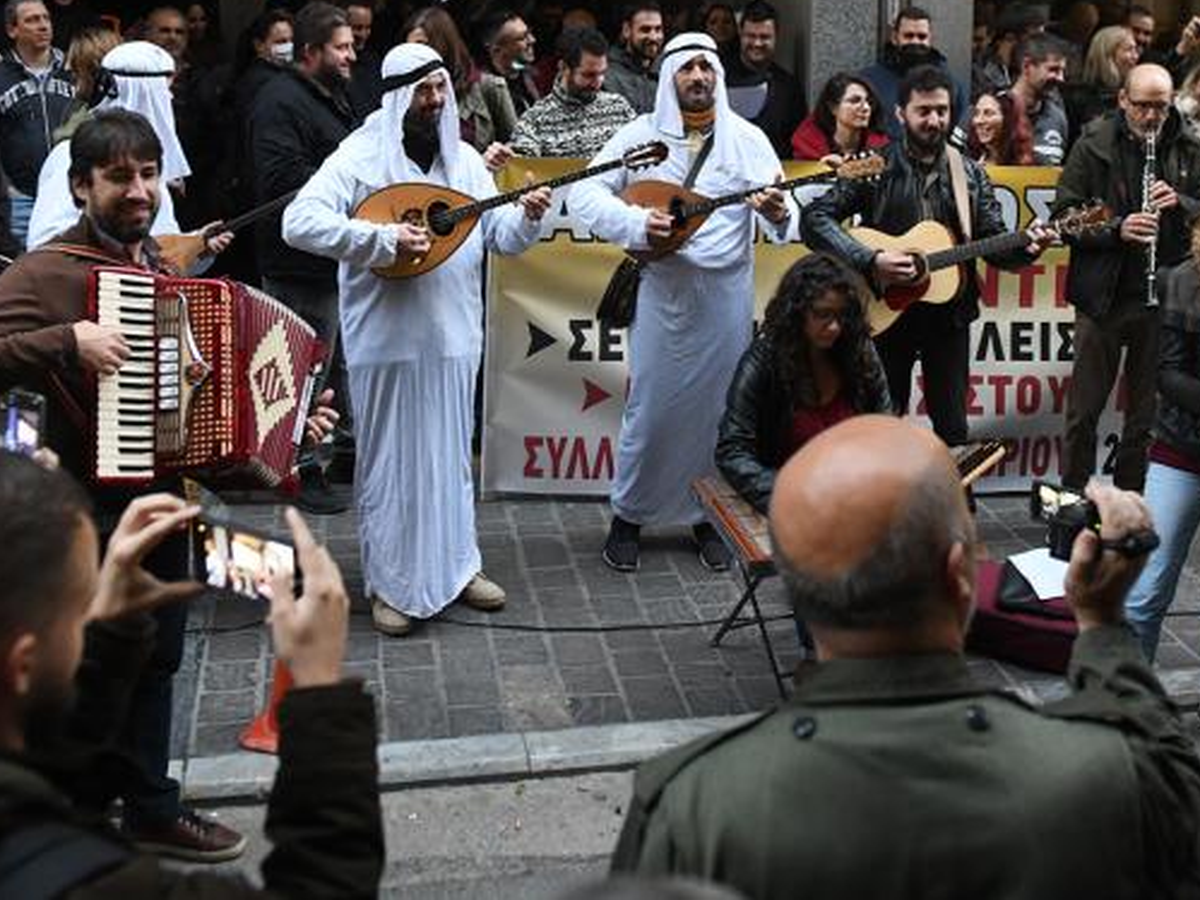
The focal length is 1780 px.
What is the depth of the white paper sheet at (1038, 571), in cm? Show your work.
Endpoints: (1009, 562), (1068, 563)
Physical size ≈ 12.9 cm
Apparent size = √((1068 - 1009)² + (563 - 562)²) = 59 px
Depth = focal length × physical size / apparent size = 1780 × 12.9 / 59 = 389.2 cm
